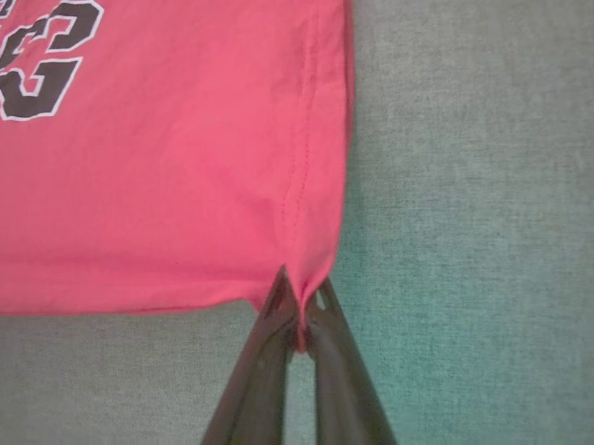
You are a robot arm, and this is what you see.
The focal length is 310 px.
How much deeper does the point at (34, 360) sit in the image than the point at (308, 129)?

39 mm.

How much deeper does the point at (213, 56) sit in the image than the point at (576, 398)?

47 mm.

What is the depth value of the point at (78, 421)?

160 mm.

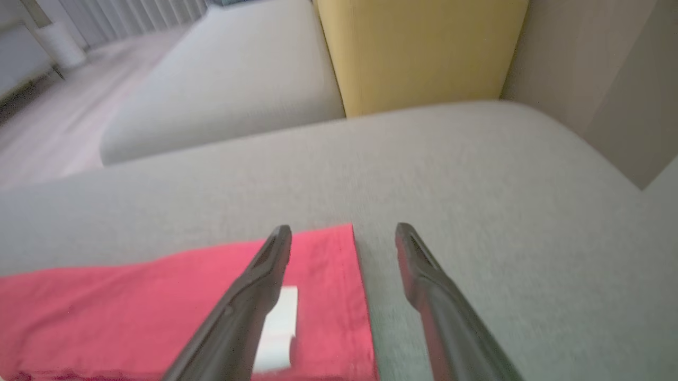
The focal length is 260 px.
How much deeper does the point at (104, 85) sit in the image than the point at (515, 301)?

1675 mm.

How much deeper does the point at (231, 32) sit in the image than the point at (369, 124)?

477 mm.

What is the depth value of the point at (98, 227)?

297 mm.

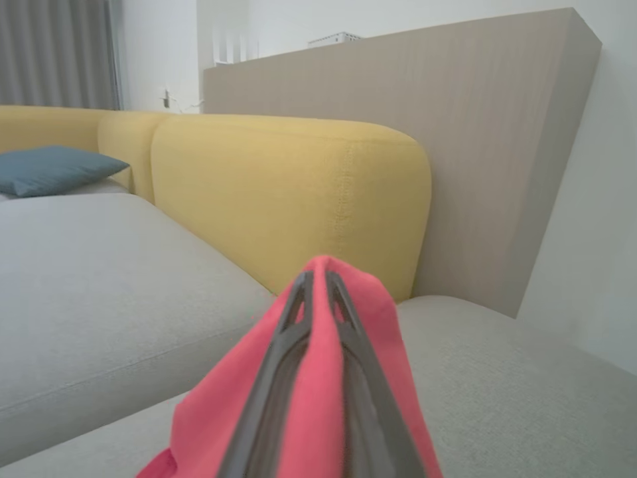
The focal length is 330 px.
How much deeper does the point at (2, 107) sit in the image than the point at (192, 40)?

372 mm.

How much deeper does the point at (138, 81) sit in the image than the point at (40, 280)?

1823 mm.

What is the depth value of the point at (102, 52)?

2816 mm.

